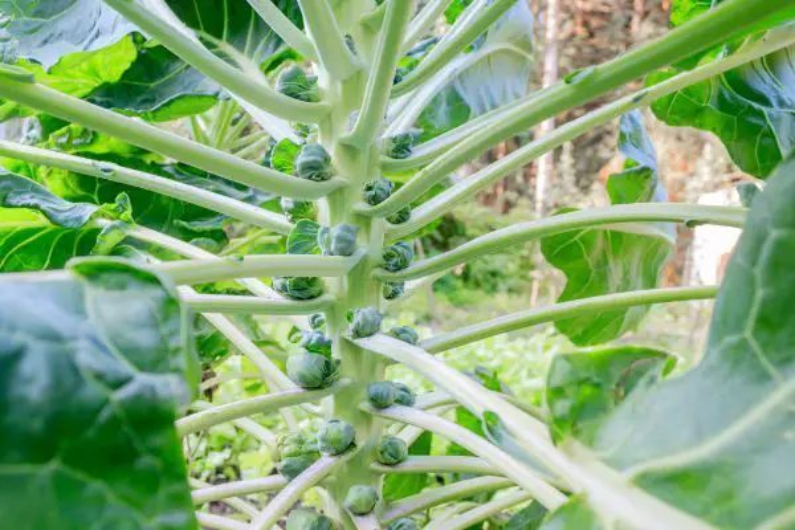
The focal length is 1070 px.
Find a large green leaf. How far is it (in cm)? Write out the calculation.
Pixel: (615, 247)
Endpoints: (586, 345), (639, 114)
Span in the image = sqrt((639 - 586)^2 + (345 - 114)^2) = 237 px
True span: about 16.0 cm
Distance from the camera = focal length * true span / span in the image = 1070 * 16.0 / 237 = 72.2 cm
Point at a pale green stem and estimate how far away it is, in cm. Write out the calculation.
Pixel: (567, 224)
Endpoints: (374, 272), (742, 208)
Span in the image = sqrt((742 - 374)^2 + (272 - 208)^2) = 374 px
True span: about 16.6 cm
Distance from the camera = focal length * true span / span in the image = 1070 * 16.6 / 374 = 47.5 cm
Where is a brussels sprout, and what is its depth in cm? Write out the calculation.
Pixel: (313, 370)
Endpoints: (288, 367), (338, 374)
Span in the image = sqrt((338 - 288)^2 + (374 - 367)^2) = 50 px
True span: about 2.4 cm
Distance from the camera = focal length * true span / span in the image = 1070 * 2.4 / 50 = 51.4 cm
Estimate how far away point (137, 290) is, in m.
0.35
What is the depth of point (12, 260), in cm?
60.6
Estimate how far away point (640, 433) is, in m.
0.35
